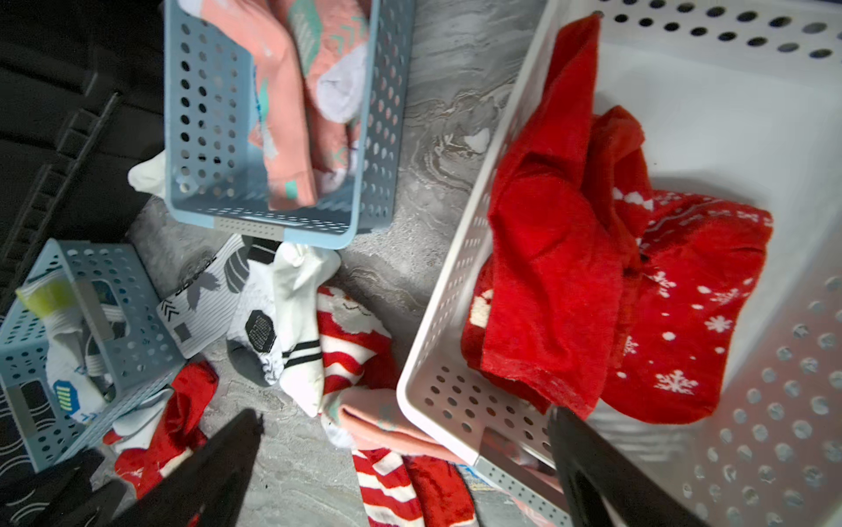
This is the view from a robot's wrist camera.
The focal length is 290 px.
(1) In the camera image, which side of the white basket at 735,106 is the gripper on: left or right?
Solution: left
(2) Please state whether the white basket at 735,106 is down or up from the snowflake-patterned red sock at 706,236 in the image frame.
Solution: up
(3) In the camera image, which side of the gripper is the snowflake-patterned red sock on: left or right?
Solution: right
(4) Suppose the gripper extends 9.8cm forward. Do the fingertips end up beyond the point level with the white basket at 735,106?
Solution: no
